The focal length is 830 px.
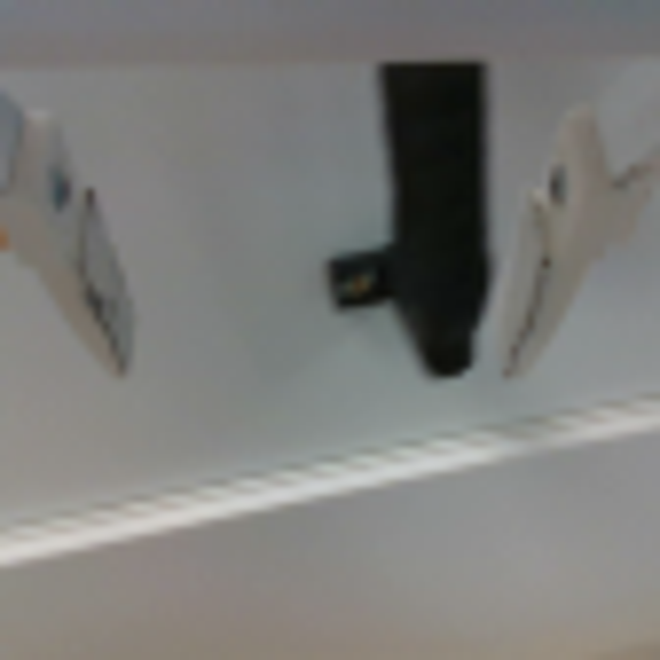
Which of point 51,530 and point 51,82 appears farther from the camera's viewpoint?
point 51,530

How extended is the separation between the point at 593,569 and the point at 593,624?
0.06 metres

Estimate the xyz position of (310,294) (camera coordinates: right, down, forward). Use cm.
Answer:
(-1.1, -1.5, 34.2)

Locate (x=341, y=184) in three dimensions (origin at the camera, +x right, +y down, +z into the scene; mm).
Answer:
(1, -55, 311)

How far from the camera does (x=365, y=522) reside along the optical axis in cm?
42.3

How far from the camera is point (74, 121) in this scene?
0.915 ft

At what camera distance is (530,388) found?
399 mm

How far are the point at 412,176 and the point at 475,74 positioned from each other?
3.5cm

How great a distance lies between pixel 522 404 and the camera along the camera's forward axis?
0.41 m

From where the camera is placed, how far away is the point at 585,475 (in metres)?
0.43

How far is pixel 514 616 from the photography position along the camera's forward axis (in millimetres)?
510

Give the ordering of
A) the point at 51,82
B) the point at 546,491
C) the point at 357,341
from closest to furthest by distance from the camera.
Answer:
the point at 51,82 → the point at 357,341 → the point at 546,491

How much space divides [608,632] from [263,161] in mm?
409

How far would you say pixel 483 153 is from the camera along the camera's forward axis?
0.23 m

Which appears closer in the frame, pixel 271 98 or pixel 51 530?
pixel 271 98

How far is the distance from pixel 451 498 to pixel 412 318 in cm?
17.5

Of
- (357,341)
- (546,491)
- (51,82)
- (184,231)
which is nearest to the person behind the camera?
(51,82)

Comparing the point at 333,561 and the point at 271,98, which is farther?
the point at 333,561

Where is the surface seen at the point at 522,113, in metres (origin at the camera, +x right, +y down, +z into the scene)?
(0.067, -0.079, 0.301)

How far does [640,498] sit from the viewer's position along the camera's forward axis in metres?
0.45

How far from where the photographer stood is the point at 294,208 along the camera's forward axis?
12.38 inches

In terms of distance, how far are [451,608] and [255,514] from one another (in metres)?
0.16

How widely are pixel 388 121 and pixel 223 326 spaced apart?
0.14 metres
